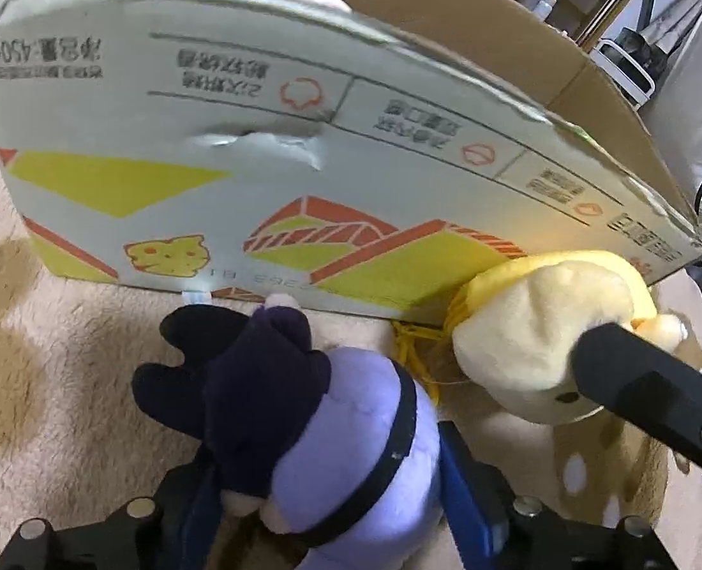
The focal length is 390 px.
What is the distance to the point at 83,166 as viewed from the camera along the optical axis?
73mm

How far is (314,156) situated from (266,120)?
0.014 m

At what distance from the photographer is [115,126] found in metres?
0.065

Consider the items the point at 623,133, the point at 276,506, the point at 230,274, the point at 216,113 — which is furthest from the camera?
the point at 623,133

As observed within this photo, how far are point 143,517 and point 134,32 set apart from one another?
92 millimetres

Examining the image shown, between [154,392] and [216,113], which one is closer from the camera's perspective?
[216,113]

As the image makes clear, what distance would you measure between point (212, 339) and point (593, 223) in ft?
0.374

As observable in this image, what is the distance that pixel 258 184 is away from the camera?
86mm

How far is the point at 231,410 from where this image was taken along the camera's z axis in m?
0.090

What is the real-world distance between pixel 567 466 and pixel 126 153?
228 millimetres

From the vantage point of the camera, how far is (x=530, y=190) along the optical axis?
0.289ft

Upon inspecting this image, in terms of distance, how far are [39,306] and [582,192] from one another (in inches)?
6.93

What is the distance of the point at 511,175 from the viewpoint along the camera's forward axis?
0.084m

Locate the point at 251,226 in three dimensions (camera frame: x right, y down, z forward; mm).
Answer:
(-26, -16, 101)

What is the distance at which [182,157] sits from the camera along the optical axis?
0.250 ft

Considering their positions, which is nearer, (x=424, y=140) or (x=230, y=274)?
(x=424, y=140)

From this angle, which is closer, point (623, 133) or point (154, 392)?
point (154, 392)

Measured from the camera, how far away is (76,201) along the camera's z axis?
0.083 metres

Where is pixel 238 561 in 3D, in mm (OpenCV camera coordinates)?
(-36, 88, 100)

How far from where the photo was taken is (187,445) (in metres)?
0.112

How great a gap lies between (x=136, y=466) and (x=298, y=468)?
0.192 ft

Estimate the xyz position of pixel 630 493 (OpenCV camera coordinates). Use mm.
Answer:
(186, 128, 182)

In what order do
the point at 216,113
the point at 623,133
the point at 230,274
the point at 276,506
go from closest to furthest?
the point at 216,113 < the point at 276,506 < the point at 230,274 < the point at 623,133
